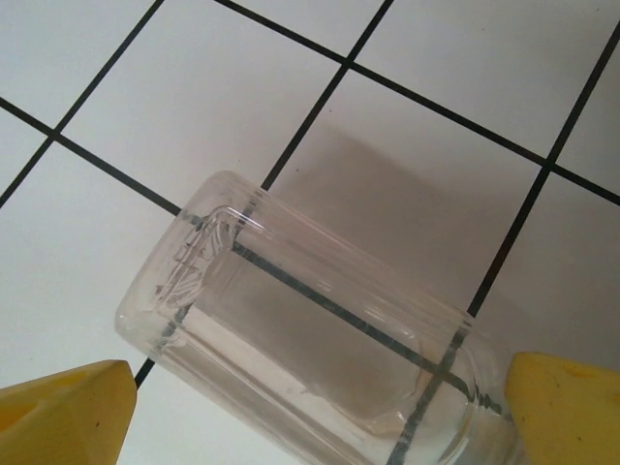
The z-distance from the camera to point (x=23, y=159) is 17.5 cm.
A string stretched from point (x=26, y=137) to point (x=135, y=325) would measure 10.5 cm.
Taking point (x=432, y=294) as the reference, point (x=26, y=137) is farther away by 2.4 cm.
